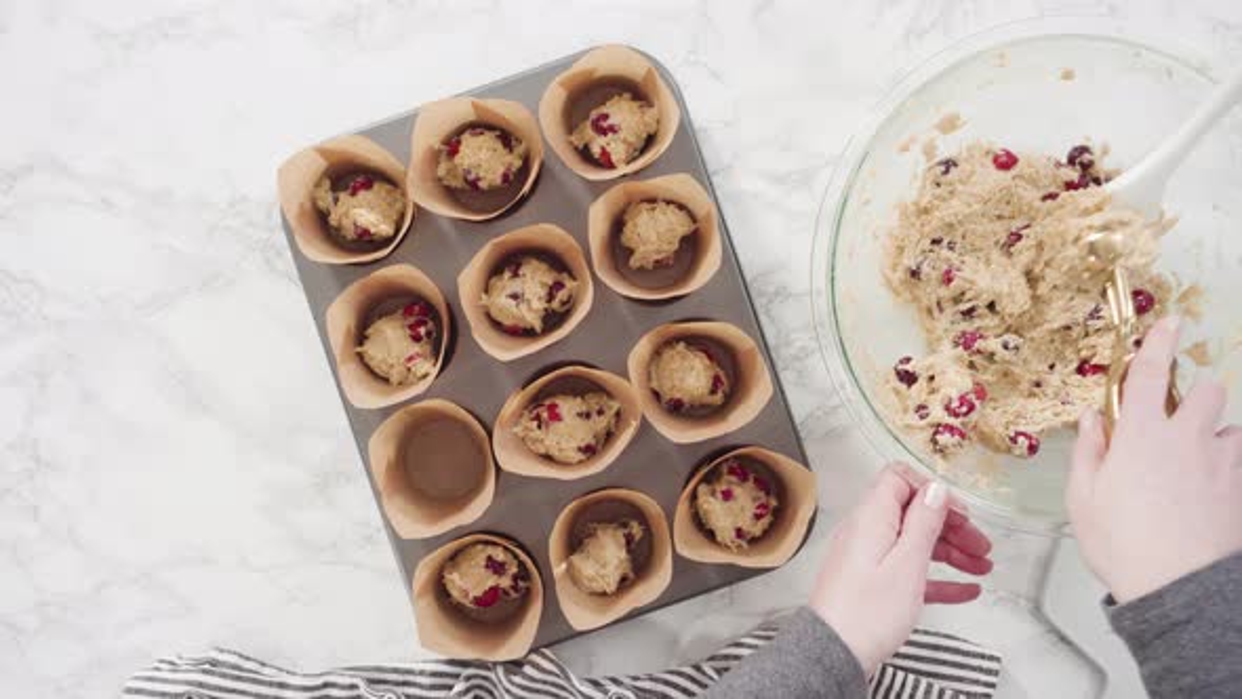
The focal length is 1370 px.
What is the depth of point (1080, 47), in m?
0.901
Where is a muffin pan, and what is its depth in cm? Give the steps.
Position in the image: (577, 346)
Endpoints: (468, 93), (640, 611)
Size in the image = sqrt((640 - 468)^2 + (611 - 93)^2) = 546 px
Physical size ≈ 38.0 cm
Distance from the camera = focal length * physical size / size in the image = 1370 * 38.0 / 546 = 95.3 cm
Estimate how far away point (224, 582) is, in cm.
105.6
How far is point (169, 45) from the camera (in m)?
1.045
